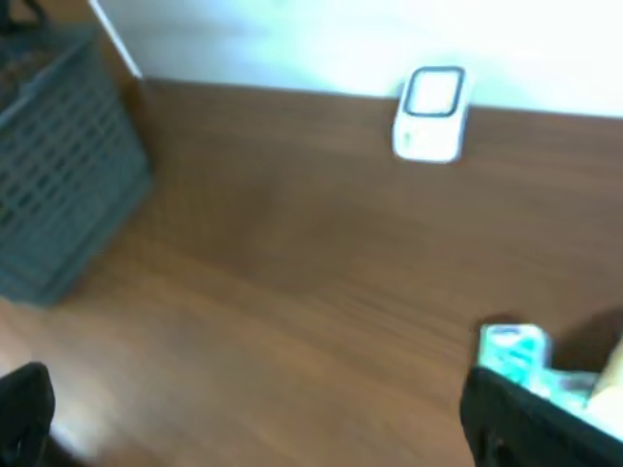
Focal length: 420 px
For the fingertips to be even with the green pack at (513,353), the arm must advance 0.245m.
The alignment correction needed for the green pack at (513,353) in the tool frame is 0.245m right and 0.201m down.
